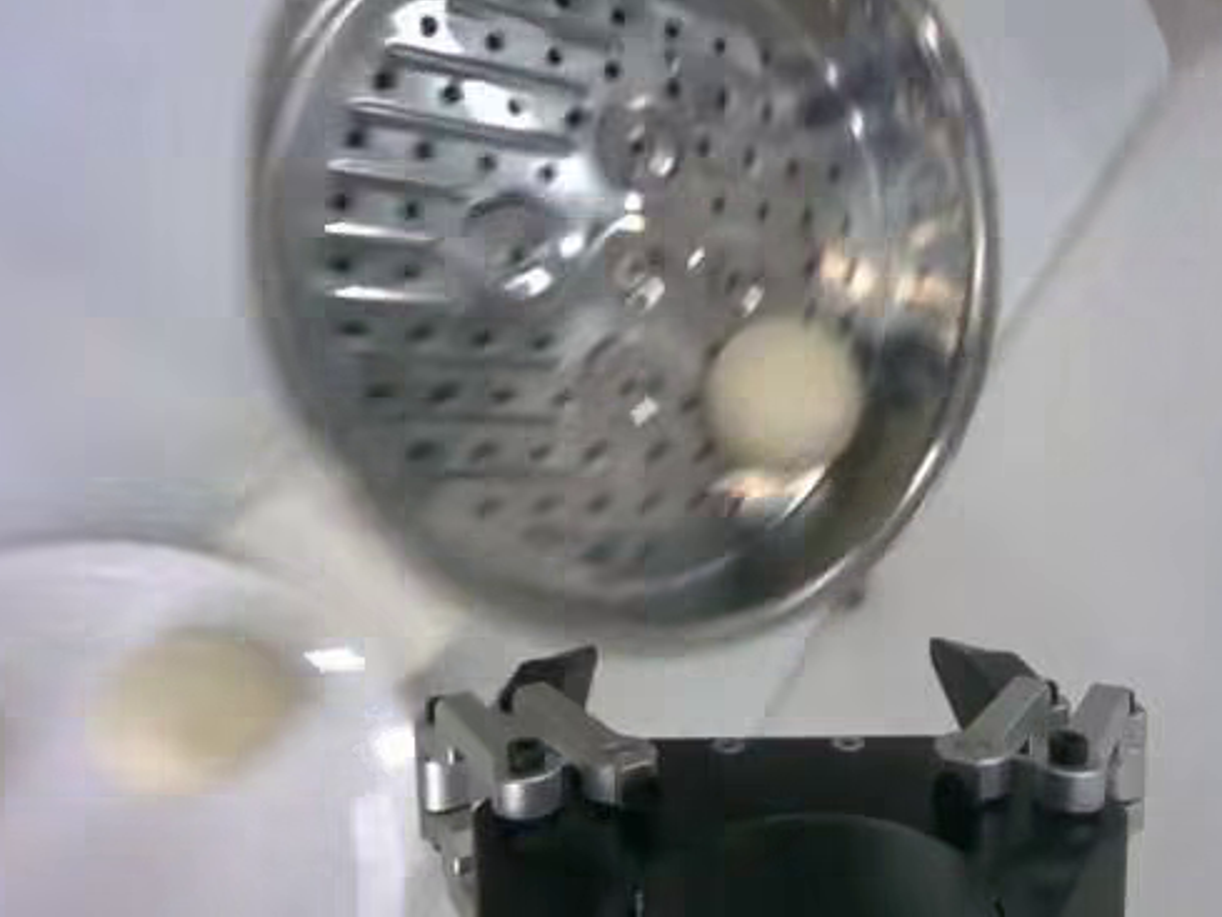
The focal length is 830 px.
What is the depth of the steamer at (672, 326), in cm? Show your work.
True size: about 28.6 cm
Edge pixels: (263, 326), (993, 326)
Size in the image = 993 - 263 = 730 px
Distance from the camera = focal length * true size / size in the image = 830 * 28.6 / 730 = 32.5 cm
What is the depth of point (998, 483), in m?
0.617
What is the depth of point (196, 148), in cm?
38.1
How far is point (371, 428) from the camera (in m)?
0.303
